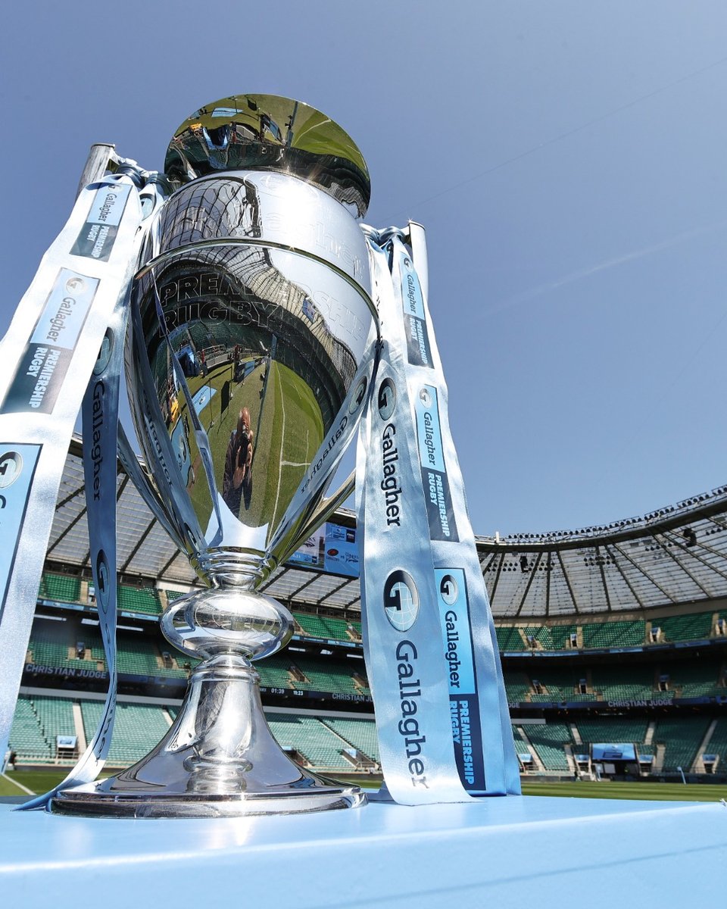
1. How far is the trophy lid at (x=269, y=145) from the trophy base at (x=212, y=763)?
Best guess: 57.9 cm.
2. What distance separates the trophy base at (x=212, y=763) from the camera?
Around 66.4 cm.
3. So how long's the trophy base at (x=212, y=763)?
close to 24.5 cm
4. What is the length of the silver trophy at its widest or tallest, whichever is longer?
That's around 67.1 cm.
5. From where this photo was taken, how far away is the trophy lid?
Somewhere near 83.2 cm.
